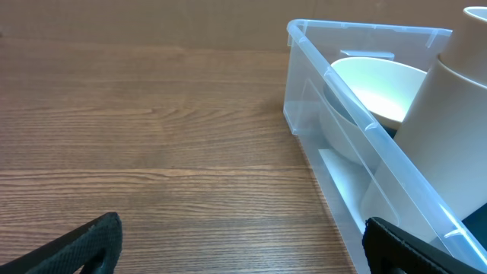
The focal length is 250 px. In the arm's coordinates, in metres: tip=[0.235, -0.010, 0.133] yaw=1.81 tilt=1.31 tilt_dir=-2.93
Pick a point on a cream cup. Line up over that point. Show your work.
Cream cup: at (449, 122)
Going straight down, the gripper lands: below the picture
Gap right in the picture ≈ 0.141 m
Gap up in the picture ≈ 0.083 m
Picture right, in the arm's axes = (cos(yaw), sin(yaw)) = (cos(1.81), sin(1.81)) = (-0.237, 0.972)
Picture up, in the arm's axes = (-sin(yaw), cos(yaw)) = (-0.972, -0.237)
Move = gap right * picture right + gap up * picture up = 0.141 * (-0.237, 0.972) + 0.083 * (-0.972, -0.237) = (-0.114, 0.117) m
Goal = tip + move = (0.235, -0.010) + (-0.114, 0.117) = (0.121, 0.107) m
Distance to move = sqrt((-0.114)^2 + 0.117^2) = 0.163 m
Lined up to begin with (within 0.02 m)? 0.163 >= 0.02, so no
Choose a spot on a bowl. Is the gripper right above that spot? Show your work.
Bowl: at (380, 87)
Going straight down, the gripper lands: below the picture
Gap right in the picture ≈ 0.214 m
Gap up in the picture ≈ 0.280 m
Picture right, in the arm's axes = (cos(yaw), sin(yaw)) = (cos(1.81), sin(1.81)) = (-0.237, 0.972)
Picture up, in the arm's axes = (-sin(yaw), cos(yaw)) = (-0.972, -0.237)
Move = gap right * picture right + gap up * picture up = 0.214 * (-0.237, 0.972) + 0.280 * (-0.972, -0.237) = (-0.323, 0.142) m
Goal = tip + move = (0.235, -0.010) + (-0.323, 0.142) = (-0.088, 0.132) m
Distance to move = sqrt((-0.323)^2 + 0.142^2) = 0.353 m
Lined up (within 0.02 m)? 0.353 >= 0.02, so no
